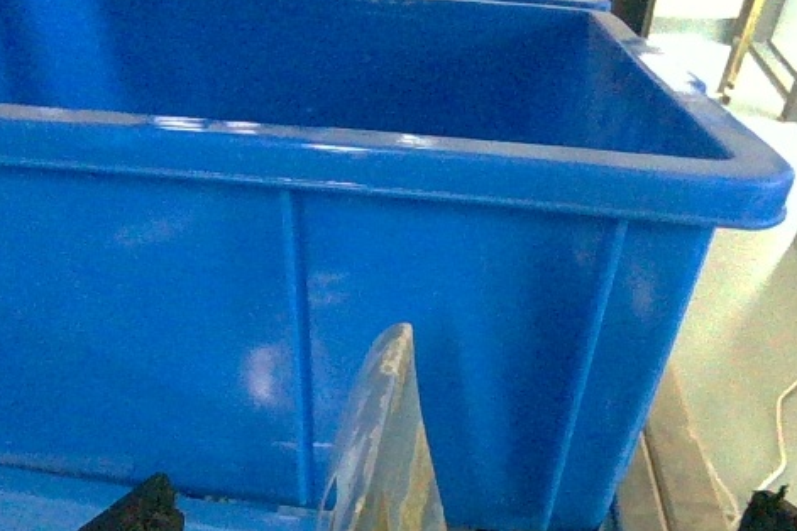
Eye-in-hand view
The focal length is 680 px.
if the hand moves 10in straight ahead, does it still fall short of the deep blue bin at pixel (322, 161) Nope
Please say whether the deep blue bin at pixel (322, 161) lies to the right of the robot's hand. Nope
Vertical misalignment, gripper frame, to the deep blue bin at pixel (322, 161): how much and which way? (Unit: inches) Up: 0.8in
